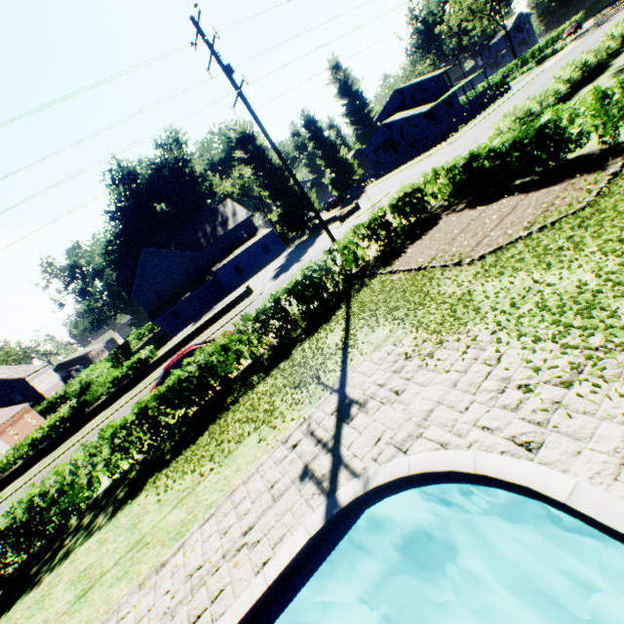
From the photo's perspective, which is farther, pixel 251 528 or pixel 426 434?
pixel 251 528

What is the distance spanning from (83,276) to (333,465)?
8743cm

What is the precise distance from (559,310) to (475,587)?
16.8ft

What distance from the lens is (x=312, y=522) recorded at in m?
4.89

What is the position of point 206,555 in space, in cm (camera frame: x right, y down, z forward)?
(-193, 443, 569)

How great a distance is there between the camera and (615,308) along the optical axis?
486 cm

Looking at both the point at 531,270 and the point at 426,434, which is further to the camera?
the point at 531,270

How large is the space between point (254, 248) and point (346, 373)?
3812cm

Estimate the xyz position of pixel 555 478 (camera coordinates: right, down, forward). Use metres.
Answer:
(2.73, 1.86, 3.50)

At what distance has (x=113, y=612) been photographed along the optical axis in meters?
5.87

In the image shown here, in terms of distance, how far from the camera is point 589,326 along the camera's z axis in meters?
4.83

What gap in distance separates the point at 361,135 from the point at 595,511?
83.6 m

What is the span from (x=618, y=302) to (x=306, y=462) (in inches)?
235

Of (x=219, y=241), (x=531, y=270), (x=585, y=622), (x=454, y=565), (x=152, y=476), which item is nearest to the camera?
(x=585, y=622)

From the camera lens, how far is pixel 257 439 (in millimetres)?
7898

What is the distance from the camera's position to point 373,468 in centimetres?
504

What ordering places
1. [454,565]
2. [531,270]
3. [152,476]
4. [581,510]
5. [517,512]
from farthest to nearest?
[152,476] > [531,270] > [454,565] > [517,512] > [581,510]

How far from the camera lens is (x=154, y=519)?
7.68m

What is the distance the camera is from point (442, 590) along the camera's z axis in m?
5.71

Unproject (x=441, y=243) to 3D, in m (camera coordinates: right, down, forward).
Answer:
(4.78, -2.54, 11.54)

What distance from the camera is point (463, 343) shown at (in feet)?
20.6

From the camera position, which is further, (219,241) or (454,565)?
(219,241)

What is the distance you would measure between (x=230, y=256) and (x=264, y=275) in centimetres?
1056
